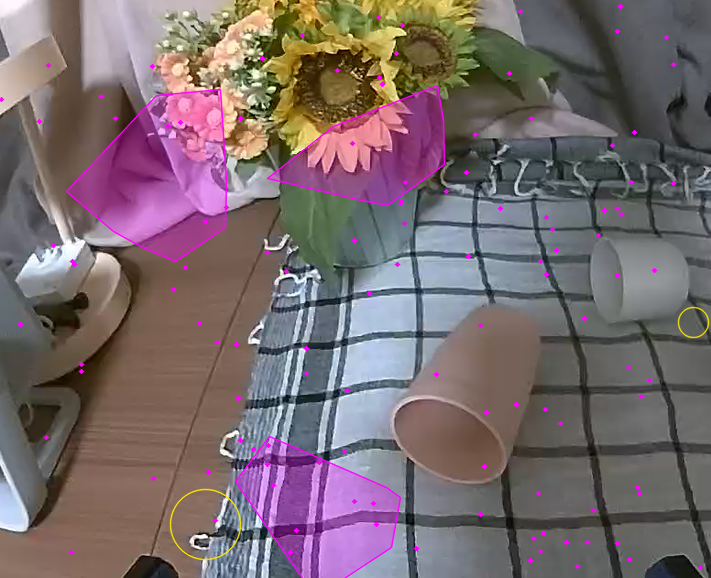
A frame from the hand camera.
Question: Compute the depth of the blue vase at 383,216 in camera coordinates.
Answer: 18.9 inches

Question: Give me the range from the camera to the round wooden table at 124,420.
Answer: 16.8 inches

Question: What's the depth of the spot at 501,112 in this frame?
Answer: 22.4 inches

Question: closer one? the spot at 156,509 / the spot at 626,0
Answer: The spot at 156,509

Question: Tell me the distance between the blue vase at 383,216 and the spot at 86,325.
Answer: 11.3 inches

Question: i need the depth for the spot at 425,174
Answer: 18.7 inches

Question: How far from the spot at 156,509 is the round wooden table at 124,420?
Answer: 3.9 inches

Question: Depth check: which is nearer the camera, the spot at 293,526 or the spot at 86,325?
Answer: The spot at 293,526

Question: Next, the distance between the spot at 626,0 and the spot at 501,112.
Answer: 7.3 inches

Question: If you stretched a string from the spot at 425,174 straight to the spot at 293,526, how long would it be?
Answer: 11.9 inches

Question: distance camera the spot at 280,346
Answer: 17.8 inches

